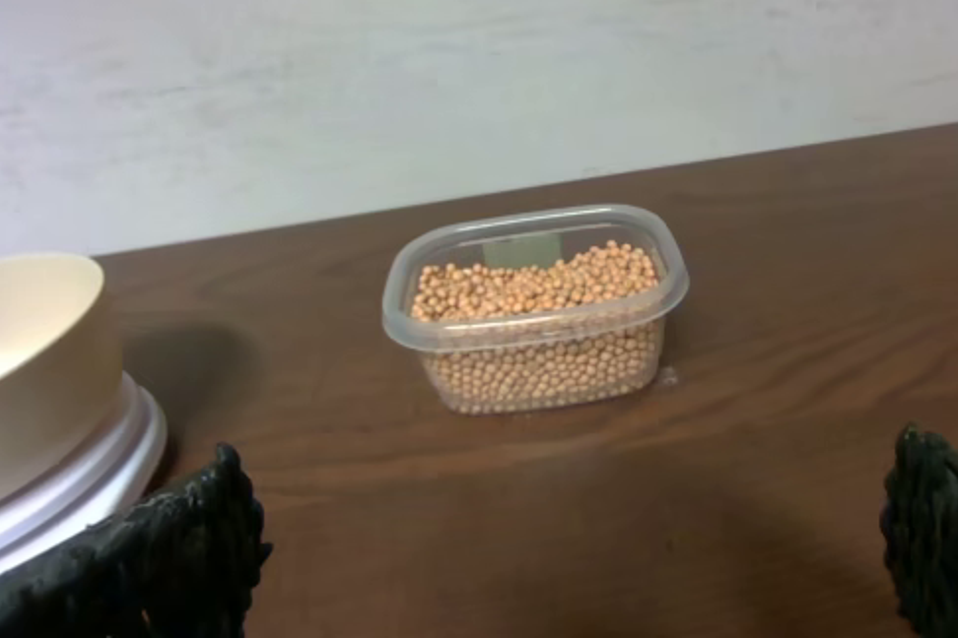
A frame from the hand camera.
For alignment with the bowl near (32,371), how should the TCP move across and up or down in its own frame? 222 millimetres to the left, then 75 millimetres down
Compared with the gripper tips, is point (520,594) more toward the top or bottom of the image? bottom
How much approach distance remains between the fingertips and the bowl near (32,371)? 153 millimetres
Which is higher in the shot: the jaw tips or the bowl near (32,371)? the bowl near (32,371)
